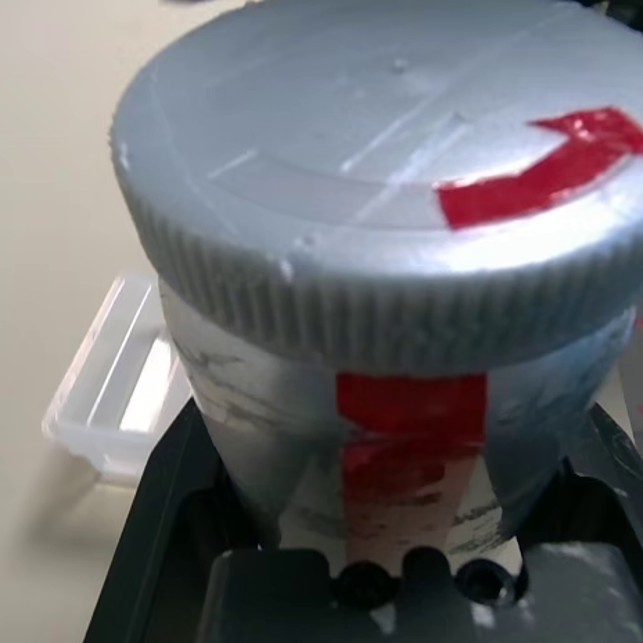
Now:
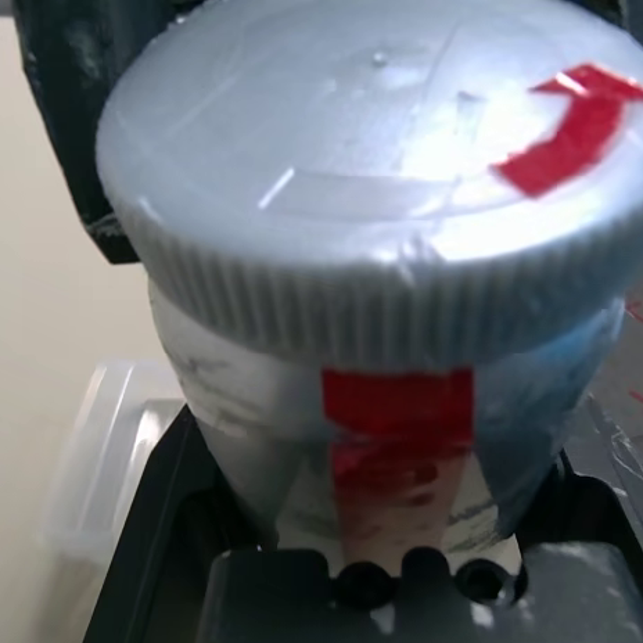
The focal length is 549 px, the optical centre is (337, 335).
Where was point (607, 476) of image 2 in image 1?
on the gripper
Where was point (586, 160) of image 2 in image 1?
moved
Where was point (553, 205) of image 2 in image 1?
moved
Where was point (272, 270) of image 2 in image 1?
moved
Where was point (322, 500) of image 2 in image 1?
on the gripper
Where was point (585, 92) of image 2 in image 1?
moved
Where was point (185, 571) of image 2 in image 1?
on the gripper
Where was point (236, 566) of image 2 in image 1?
on the gripper
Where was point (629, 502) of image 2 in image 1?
on the gripper
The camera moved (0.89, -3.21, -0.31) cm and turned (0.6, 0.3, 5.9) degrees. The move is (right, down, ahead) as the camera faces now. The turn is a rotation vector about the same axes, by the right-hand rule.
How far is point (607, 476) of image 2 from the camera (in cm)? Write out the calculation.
Same point in image 1: it moves with the camera, so can't triangulate
Depth by eye ≈ 8.0 cm
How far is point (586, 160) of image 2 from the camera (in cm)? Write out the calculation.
Same point in image 1: it moved, so can't triangulate
Depth by eye ≈ 4.8 cm
